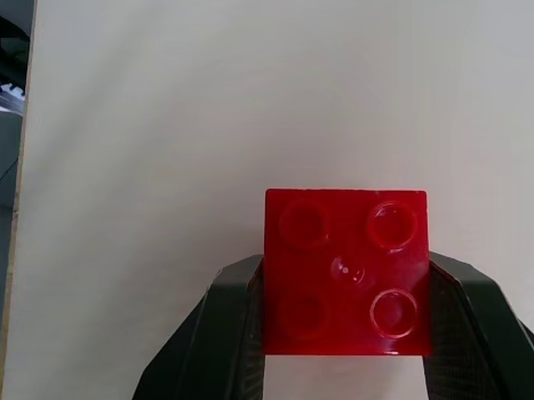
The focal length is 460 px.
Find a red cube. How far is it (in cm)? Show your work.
Position in the image: (347, 271)
Endpoints: (347, 355), (348, 190)
Apparent size = sqrt((348 - 347)^2 + (355 - 190)^2) = 165 px
Physical size ≈ 3.1 cm
Depth = focal length * physical size / apparent size = 460 * 3.1 / 165 = 8.6 cm
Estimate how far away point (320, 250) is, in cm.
8.5
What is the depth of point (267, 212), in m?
0.09
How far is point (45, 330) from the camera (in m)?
0.11
